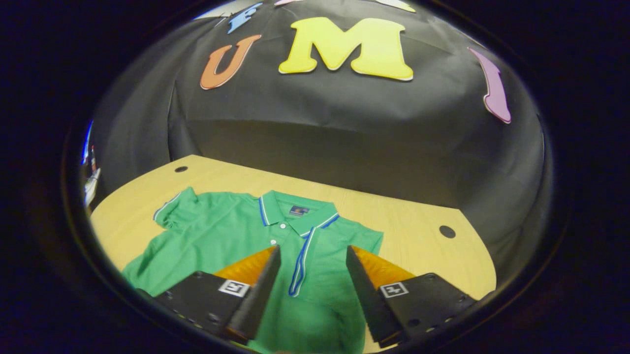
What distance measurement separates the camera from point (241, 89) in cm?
37.2

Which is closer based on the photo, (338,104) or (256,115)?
(338,104)

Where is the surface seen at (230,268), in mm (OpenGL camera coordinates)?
(-66, -76, -89)

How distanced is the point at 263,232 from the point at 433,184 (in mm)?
439

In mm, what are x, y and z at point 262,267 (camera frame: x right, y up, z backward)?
(-42, -77, -101)

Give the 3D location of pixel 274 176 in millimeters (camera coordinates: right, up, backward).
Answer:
(-128, 18, -463)

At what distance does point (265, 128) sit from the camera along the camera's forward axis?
0.40 meters

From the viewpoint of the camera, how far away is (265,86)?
0.35 meters

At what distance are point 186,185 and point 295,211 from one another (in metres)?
0.35

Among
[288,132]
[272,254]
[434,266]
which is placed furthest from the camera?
[288,132]

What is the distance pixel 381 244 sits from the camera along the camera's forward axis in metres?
0.25

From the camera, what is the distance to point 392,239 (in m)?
0.26

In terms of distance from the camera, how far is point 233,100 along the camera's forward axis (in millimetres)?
392

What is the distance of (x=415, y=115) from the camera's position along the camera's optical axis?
27.3cm

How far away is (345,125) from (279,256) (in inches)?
12.77

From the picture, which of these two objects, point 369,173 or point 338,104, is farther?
point 369,173

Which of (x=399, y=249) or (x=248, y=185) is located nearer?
(x=399, y=249)

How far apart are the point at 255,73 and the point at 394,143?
0.46m

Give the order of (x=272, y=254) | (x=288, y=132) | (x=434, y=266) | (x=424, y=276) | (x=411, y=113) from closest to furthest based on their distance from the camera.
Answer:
(x=424, y=276)
(x=272, y=254)
(x=434, y=266)
(x=411, y=113)
(x=288, y=132)

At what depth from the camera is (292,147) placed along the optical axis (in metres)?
0.41

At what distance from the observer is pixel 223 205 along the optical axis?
293mm

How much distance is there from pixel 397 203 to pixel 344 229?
208 mm

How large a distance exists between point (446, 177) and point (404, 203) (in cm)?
15.2
